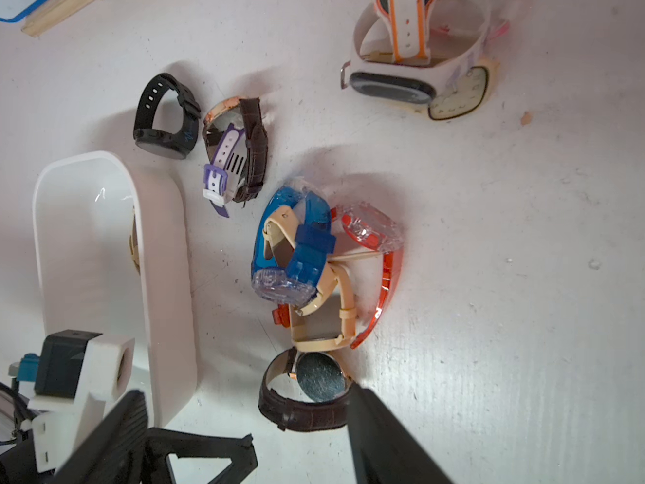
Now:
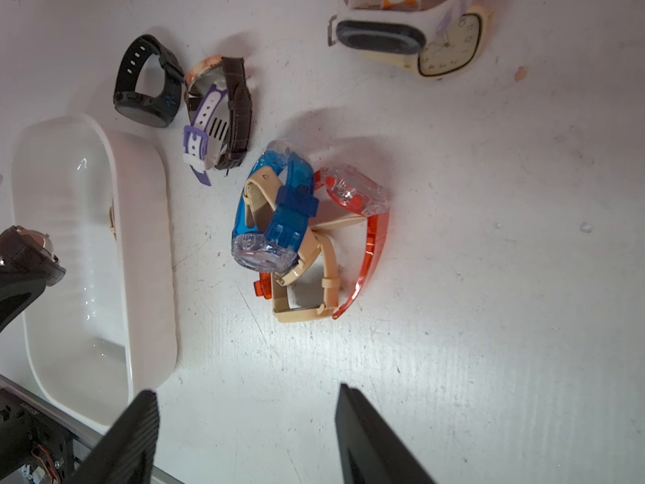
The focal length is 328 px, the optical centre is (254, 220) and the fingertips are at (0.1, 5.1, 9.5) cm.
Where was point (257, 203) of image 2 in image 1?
[276, 238]
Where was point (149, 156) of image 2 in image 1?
[167, 187]
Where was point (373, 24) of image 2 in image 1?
[385, 77]
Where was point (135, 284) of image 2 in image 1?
[158, 315]
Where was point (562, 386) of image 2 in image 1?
[575, 415]
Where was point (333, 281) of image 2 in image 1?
[350, 311]
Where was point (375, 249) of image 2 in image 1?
[391, 283]
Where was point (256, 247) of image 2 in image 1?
[278, 283]
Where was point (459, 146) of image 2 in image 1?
[469, 184]
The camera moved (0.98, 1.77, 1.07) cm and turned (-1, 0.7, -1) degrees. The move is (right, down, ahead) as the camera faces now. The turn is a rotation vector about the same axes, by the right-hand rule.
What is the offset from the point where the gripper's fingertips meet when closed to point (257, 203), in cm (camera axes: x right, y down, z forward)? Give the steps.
In image 1: (276, 238)
Lens distortion: small, but non-square pixels can throw off triangulation
Depth by eye: about 19.8 cm
Right of the camera = (x - centre x) * depth / focal length = (257 - 254) * 19.8 / 328 = 0.2 cm
Down from the camera = (y - centre y) * depth / focal length = (203 - 220) * 19.8 / 328 = -1.0 cm
Offset = (right, down, depth) - fingertips = (0.2, -1.0, 19.8) - (0.1, 5.1, 9.5) = (0.1, -6.1, 10.3) cm
Between the fingers? no
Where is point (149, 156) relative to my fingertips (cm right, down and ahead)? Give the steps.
In image 1: (167, 187)
Lens distortion: small, but non-square pixels can throw off triangulation
Depth by eye: about 27.6 cm
Right of the camera: about -8.8 cm
Down from the camera: about -5.0 cm
Offset = (right, down, depth) - fingertips = (-8.8, -5.0, 27.6) - (0.1, 5.1, 9.5) = (-8.9, -10.1, 18.1) cm
Between the fingers? no
